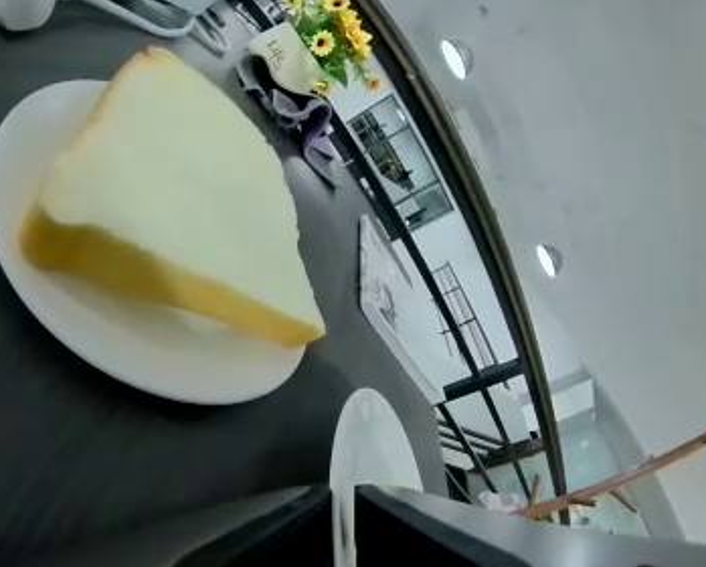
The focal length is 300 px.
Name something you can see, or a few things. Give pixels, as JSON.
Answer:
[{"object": "yellow wedge", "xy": [172, 205]}]

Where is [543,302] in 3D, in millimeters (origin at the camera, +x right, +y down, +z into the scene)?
(3255, 237, 4807)

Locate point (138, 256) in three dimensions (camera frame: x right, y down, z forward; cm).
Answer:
(-5.3, -0.8, 6.8)

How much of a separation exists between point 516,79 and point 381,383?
5.42 meters

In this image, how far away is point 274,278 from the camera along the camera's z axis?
0.12 meters

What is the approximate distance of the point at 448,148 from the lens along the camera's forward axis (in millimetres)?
718

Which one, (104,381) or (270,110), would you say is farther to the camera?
(270,110)

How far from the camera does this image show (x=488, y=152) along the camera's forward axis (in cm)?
579.5

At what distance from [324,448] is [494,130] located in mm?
6465

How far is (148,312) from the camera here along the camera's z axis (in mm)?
82

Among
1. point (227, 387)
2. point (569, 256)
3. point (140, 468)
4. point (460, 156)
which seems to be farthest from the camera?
point (569, 256)

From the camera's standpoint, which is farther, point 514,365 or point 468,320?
point 468,320

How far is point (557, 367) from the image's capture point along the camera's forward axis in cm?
408.0

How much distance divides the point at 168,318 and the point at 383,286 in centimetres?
31.4

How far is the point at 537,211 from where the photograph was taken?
5.21 meters

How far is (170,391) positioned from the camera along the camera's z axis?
0.240 ft

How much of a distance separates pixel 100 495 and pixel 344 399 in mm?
148

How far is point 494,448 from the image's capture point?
3.27m
